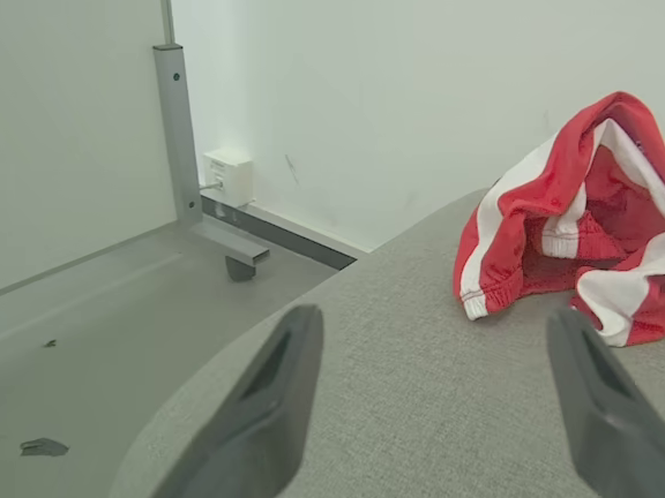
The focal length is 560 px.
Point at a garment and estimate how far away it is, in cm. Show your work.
Pixel: (580, 224)
Opposite edges: (518, 164), (661, 337)
Apparent size = sqrt((661 - 518)^2 + (337 - 164)^2) = 224 px
Real size: about 13.8 cm
Distance = focal length * real size / apparent size = 560 * 13.8 / 224 = 34.5 cm
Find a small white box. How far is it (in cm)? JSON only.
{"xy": [231, 166], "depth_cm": 103.0}
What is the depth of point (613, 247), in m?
0.363
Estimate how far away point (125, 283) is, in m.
0.957
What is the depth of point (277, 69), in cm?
93.7
